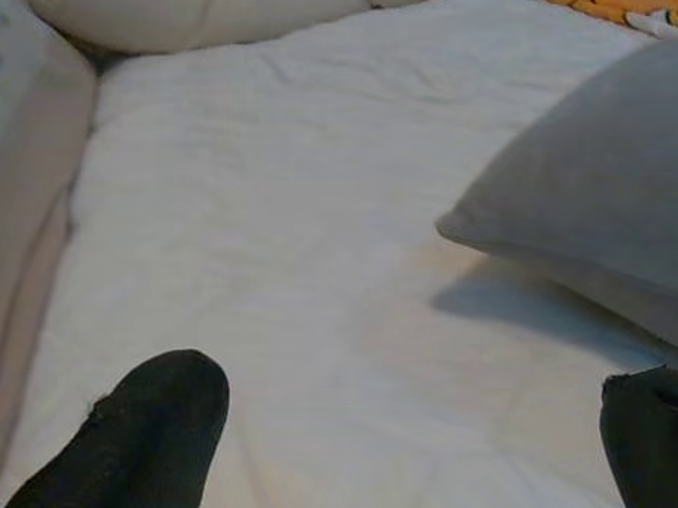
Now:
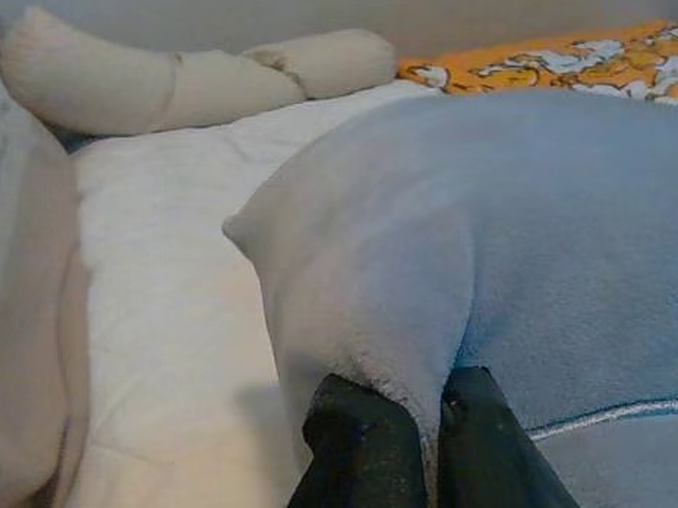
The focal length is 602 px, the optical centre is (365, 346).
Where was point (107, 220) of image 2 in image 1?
[114, 157]
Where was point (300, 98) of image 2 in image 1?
[366, 7]
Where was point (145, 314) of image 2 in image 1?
[119, 285]
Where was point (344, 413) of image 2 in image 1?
on the gripper
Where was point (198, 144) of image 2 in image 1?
[236, 64]
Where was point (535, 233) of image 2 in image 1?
out of view
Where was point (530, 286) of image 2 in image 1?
out of view
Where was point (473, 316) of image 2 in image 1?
out of view
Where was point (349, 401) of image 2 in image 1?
on the gripper
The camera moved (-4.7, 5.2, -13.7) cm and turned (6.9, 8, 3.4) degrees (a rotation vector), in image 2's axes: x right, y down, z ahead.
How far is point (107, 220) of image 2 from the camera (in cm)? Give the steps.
Same point in image 1: (114, 157)
Lens distortion: small
With the camera's turn undone = (114, 157) rotated by (-6.9, -8, -3.4) degrees = (9, 242)
Disparity in x = 9 − 107 = -98 px
Pixels from centre = 9 − 365 = -356 px
Depth = (focal length × move right − pixels from centre × move ahead) / disparity = (602 × (-4.7) − (-356) × (-13.7)) / (-98) = (-2829.4 − 4877.2) / (-98) = -7706.6 / (-98) = 78.6 cm
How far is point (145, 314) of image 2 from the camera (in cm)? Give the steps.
Same point in image 1: (119, 285)
Lens distortion: small
With the camera's turn undone = (119, 285) rotated by (-6.9, -8, -3.4) degrees = (14, 374)
Disparity in x = 14 − 145 = -131 px
Pixels from centre = 14 − 365 = -351 px
Depth = (focal length × move right − pixels from centre × move ahead) / disparity = (602 × (-4.7) − (-351) × (-13.7)) / (-131) = (-2829.4 − 4808.7) / (-131) = -7638.1 / (-131) = 58.3 cm
